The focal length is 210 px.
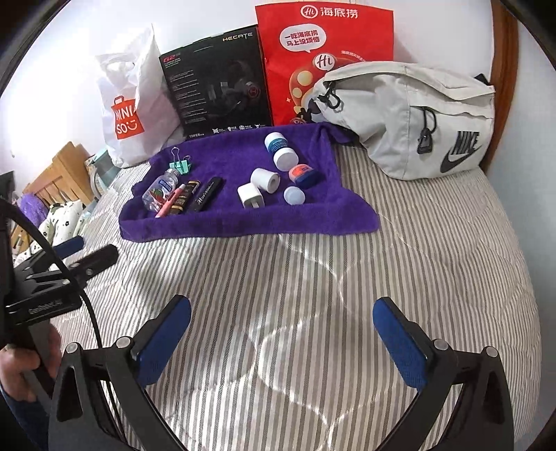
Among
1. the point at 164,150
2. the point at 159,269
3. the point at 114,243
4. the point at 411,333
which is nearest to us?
the point at 411,333

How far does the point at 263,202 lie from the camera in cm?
27.4

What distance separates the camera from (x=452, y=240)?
220mm

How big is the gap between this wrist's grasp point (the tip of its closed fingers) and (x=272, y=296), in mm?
90

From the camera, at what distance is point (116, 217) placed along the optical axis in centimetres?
33.6

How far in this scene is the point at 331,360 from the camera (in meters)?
0.17

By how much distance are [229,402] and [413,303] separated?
0.689 feet

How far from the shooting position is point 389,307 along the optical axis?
93 millimetres

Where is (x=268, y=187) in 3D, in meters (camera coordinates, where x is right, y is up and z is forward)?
(-0.018, 0.065, 0.281)

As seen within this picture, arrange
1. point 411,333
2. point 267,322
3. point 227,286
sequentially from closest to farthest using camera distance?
1. point 411,333
2. point 267,322
3. point 227,286

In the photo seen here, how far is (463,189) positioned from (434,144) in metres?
0.12

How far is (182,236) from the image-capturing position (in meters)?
0.27

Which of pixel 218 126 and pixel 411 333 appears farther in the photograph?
pixel 218 126

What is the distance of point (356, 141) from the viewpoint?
0.36m

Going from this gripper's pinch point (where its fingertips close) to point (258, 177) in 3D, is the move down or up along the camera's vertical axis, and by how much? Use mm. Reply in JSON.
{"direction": "up", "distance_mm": 116}

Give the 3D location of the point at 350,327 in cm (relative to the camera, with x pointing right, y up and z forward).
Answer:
(6.6, -8.8, 18.6)

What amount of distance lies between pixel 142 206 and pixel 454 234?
0.48 metres

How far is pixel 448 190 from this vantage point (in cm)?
27.2

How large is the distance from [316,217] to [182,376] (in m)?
0.23

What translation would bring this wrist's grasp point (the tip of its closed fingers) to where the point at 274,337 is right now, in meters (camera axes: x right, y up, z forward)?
(-0.009, -0.061, 0.061)

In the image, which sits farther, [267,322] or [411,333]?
[267,322]

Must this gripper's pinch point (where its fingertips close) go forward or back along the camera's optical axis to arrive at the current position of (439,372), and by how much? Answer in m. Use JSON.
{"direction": "back", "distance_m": 0.081}

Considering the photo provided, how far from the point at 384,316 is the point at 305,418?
134 mm

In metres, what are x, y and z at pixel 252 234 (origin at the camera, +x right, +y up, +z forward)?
(-0.037, 0.002, 0.263)

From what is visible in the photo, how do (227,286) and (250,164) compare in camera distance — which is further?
(250,164)

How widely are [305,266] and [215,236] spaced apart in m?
0.12

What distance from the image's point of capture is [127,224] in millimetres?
262
